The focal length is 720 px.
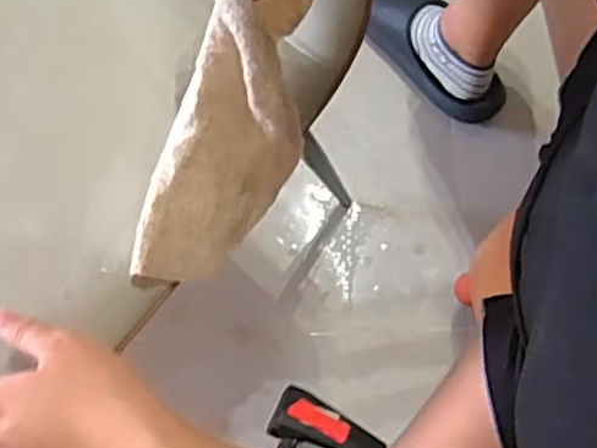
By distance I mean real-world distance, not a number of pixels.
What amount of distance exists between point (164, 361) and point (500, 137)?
1.845 ft

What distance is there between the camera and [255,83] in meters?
0.462

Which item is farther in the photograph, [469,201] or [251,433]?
[469,201]

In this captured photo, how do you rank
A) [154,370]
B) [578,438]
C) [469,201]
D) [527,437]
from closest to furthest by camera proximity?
[578,438], [527,437], [154,370], [469,201]

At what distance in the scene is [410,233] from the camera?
38.98 inches

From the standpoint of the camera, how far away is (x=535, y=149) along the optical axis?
40.39 inches

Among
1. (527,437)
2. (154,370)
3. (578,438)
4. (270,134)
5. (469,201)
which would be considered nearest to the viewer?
(578,438)

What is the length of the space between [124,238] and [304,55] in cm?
19.7

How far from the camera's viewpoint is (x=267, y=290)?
0.964 m

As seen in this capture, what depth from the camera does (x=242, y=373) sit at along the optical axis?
3.024ft

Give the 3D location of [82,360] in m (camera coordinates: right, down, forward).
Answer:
(-0.120, 0.076, 0.401)

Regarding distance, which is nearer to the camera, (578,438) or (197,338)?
(578,438)

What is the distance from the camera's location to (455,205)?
100.4cm

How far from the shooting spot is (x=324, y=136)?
3.355 feet

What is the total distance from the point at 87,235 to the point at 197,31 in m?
0.179

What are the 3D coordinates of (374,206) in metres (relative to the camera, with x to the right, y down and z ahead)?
(0.107, -0.024, 0.997)

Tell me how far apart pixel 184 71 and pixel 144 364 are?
1.470ft

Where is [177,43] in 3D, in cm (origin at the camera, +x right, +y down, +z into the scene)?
(-9.2, -13.9, 56.3)

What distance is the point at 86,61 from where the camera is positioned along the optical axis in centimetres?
55.5

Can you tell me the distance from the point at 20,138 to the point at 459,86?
64.7cm

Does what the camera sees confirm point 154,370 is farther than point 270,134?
Yes

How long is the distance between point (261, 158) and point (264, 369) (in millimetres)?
477

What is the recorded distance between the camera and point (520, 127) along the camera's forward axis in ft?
3.376
